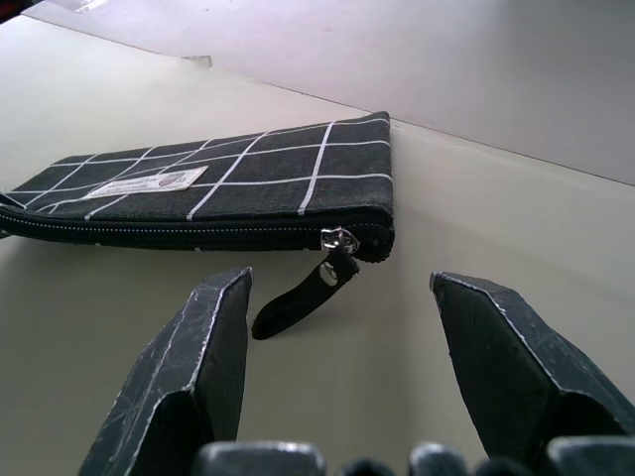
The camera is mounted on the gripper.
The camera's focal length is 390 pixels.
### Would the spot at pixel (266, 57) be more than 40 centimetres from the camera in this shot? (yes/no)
No

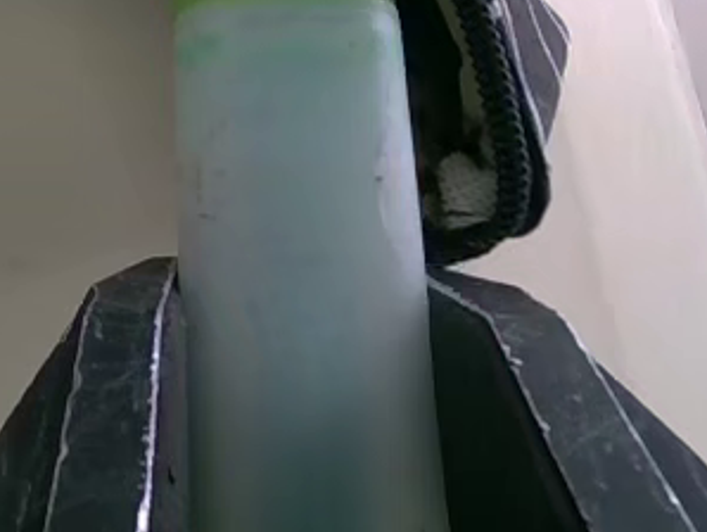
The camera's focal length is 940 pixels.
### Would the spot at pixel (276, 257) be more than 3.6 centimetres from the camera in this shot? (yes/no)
Yes

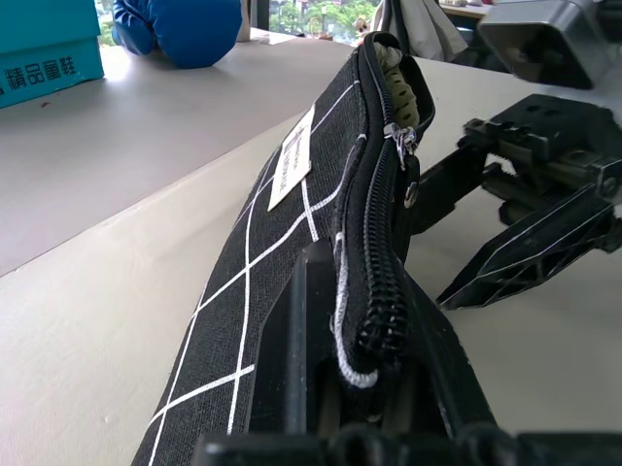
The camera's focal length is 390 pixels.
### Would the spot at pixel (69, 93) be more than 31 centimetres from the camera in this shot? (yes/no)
Yes

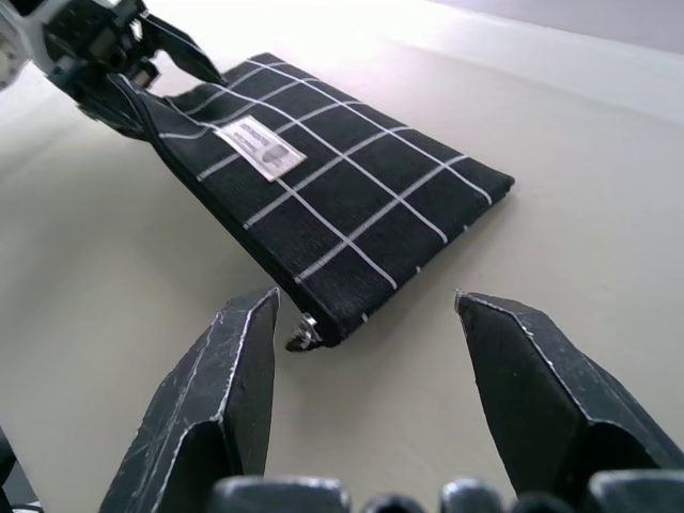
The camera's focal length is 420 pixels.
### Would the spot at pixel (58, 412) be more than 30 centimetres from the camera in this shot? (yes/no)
No

